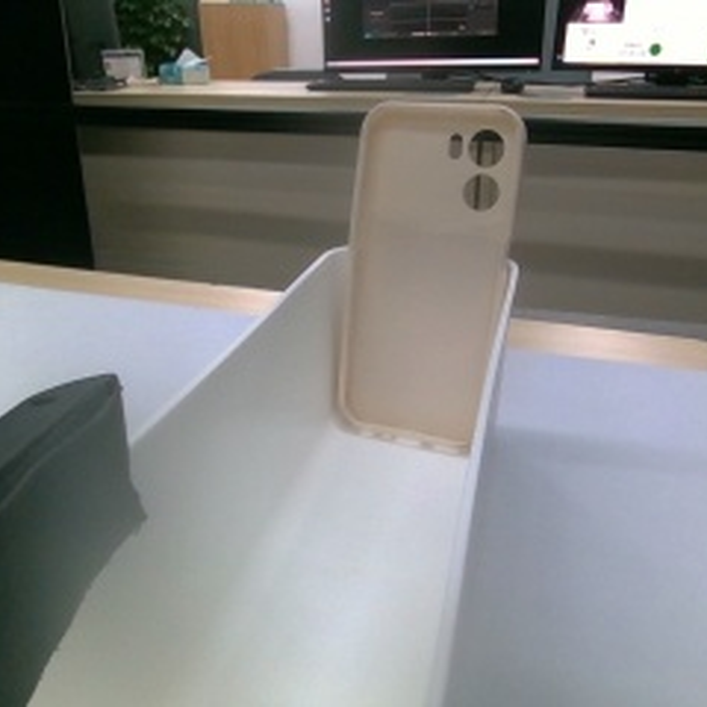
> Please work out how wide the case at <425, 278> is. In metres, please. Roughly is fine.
0.08
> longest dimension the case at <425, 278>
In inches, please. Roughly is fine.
7
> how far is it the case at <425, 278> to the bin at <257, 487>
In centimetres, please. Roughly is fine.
14
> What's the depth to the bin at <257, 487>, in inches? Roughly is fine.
10
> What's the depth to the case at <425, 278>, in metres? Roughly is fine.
0.33
